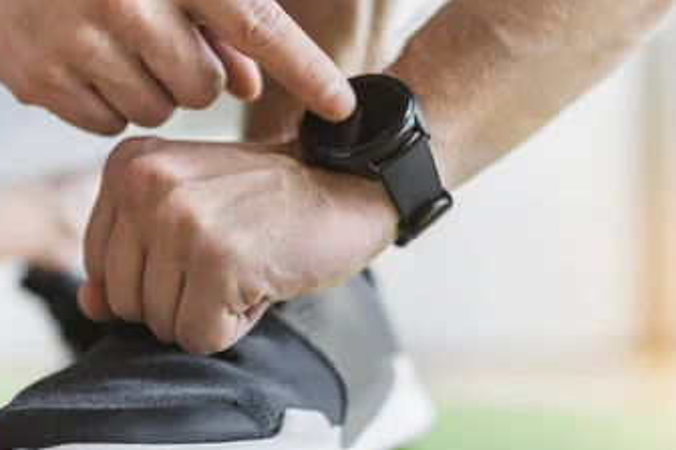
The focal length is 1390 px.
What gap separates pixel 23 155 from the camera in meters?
1.22

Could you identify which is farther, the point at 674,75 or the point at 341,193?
the point at 674,75

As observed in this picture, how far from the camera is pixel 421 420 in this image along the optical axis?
3.38ft

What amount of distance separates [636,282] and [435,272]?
47cm

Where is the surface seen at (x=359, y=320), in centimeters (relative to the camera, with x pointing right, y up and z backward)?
(1, -6, -93)

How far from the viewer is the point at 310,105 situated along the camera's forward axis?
760 mm

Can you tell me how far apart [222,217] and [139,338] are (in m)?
0.11

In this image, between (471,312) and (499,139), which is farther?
(471,312)

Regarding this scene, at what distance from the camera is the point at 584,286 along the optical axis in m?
3.29

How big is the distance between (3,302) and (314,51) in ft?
7.59

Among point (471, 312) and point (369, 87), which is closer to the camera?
point (369, 87)

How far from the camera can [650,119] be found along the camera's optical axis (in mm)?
3262

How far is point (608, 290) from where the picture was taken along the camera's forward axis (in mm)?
3284

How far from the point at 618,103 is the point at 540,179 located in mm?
249

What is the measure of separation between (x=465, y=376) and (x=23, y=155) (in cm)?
124

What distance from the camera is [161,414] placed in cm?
71

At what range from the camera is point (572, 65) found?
2.77ft

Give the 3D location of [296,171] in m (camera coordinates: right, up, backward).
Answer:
(-0.02, 0.03, -0.77)

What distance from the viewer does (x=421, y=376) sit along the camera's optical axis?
7.60 ft

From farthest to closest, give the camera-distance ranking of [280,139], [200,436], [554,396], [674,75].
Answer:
[674,75]
[554,396]
[280,139]
[200,436]

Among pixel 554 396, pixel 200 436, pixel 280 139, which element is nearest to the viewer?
pixel 200 436

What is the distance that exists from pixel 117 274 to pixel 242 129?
0.87 feet

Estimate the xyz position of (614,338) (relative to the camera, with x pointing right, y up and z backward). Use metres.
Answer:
(0.64, -0.27, -3.27)
